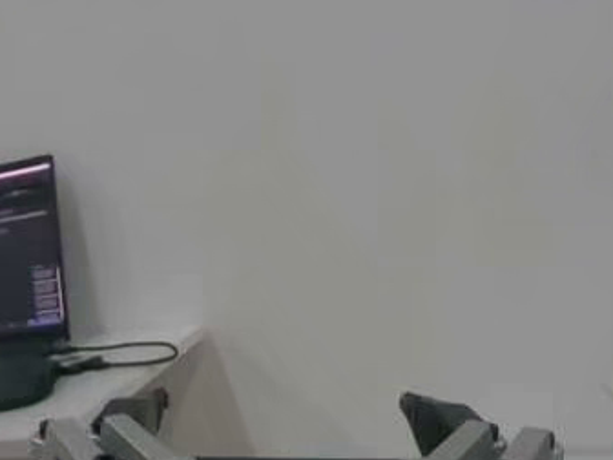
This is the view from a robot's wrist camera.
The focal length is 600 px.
how far is it point [320, 309] to point [51, 2]
I need it in mm. A rough figure will do.
~558 mm
how far is it point [174, 156] to point [531, 282]
I need it in mm. A rough figure will do.
~466 mm
how far is it point [176, 210] to point [247, 271]
I need it in mm. A rough figure will do.
~125 mm
Say the depth of point [51, 2]. I need it in mm. A rough figure will do.
~821 mm
From where this photo was taken, how far away is point [320, 309]? I need it in mm. A rough figure will do.
~752 mm
How far from the camera would you say point [174, 156] is? I need it in mm. A rough figure will do.
~788 mm
Can you tell me which is farther away, point [247, 271] or point [165, 353]?
Point [247, 271]
What is the depth value of point [531, 282]? I need it in mm. A rough figure will do.
~704 mm
